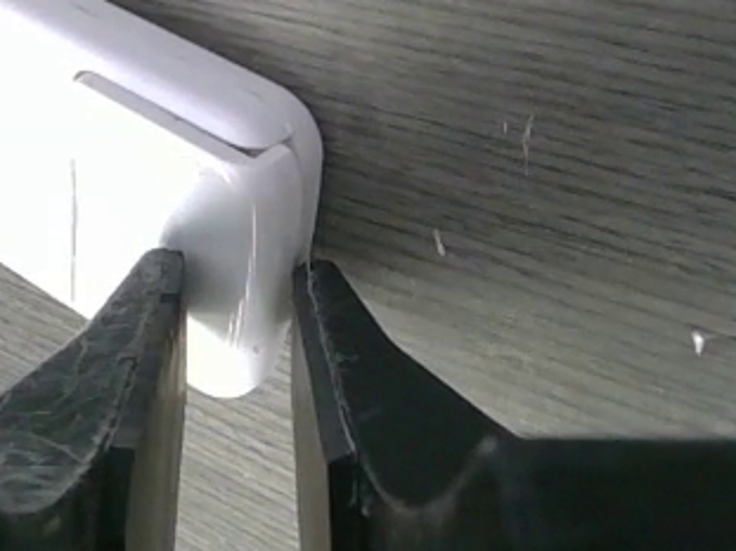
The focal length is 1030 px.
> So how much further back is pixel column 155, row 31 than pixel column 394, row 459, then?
That's about 6.5 cm.
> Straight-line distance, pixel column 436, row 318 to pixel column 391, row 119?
~3.1 cm
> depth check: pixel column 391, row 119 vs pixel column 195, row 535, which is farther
It would be pixel column 195, row 535.
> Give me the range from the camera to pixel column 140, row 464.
7.9 cm.
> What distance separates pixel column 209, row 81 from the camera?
Estimated at 13.6 cm.
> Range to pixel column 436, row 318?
The depth is 15.0 cm.
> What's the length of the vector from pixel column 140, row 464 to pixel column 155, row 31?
Approximately 8.2 cm.
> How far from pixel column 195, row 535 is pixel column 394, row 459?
Roughly 15.6 cm.
